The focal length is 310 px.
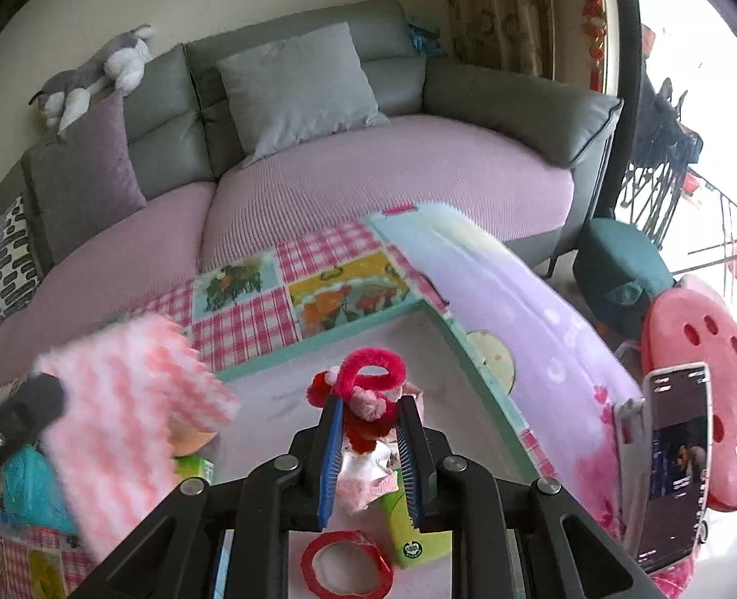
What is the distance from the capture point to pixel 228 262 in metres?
0.44

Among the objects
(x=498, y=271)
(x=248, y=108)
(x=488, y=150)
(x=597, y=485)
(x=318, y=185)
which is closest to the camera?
(x=597, y=485)

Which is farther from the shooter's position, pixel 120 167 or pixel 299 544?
pixel 120 167

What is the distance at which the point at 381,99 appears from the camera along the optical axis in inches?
33.35

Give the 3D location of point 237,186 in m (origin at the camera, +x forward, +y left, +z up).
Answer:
(0.630, 0.293, 0.261)

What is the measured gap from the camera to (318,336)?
0.800 feet

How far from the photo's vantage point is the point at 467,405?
0.21 meters

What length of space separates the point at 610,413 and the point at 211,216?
0.72 meters

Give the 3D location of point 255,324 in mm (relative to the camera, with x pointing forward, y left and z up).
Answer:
(312, 118, -25)

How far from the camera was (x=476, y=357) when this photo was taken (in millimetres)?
209

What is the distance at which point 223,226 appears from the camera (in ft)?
1.66

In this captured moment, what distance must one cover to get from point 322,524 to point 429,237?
0.35m

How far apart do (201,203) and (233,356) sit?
1.915ft

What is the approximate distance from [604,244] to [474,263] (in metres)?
0.60

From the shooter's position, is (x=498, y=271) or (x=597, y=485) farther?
(x=498, y=271)

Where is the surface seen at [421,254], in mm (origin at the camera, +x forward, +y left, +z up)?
(345, -60, 51)

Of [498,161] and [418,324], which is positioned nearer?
[418,324]

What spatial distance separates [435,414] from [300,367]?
0.12m

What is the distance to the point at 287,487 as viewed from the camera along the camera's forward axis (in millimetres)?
70

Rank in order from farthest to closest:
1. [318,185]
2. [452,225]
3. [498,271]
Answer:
[318,185] → [452,225] → [498,271]

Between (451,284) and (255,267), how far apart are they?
0.24 meters

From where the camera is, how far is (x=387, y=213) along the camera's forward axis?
0.43 meters

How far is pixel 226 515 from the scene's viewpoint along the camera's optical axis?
0.06m
